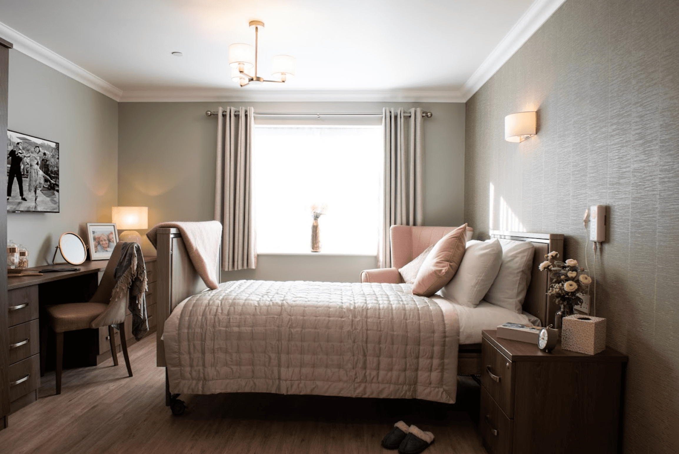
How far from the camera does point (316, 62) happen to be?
3.97 metres

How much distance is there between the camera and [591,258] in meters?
2.27

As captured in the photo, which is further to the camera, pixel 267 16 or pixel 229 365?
pixel 267 16

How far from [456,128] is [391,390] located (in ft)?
10.9

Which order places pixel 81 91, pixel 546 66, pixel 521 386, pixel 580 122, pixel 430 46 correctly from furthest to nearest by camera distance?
pixel 81 91, pixel 430 46, pixel 546 66, pixel 580 122, pixel 521 386

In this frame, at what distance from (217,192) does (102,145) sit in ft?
4.19

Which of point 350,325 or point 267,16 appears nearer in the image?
point 350,325

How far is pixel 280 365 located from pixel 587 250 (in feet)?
5.73

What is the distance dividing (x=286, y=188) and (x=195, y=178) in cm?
102

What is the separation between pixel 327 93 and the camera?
4.88m

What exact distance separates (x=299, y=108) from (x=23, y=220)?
283 centimetres

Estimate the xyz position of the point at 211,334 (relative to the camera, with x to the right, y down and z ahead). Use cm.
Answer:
(-72, 61, 251)

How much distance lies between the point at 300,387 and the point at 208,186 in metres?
3.13

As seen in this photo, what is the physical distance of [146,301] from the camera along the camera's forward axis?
4012mm

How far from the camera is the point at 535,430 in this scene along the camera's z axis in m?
1.93

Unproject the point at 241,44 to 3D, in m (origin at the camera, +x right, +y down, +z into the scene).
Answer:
(-0.65, -1.23, 2.99)

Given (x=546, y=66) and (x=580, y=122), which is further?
(x=546, y=66)

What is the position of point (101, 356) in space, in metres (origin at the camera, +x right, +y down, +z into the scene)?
(-1.93, 1.04, 3.60)

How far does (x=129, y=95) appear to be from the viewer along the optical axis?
4.95 metres

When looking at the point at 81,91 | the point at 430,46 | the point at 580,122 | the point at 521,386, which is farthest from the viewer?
the point at 81,91

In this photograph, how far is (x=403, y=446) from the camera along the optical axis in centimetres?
224

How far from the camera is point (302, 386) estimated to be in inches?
97.2

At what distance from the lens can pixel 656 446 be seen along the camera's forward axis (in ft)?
5.86
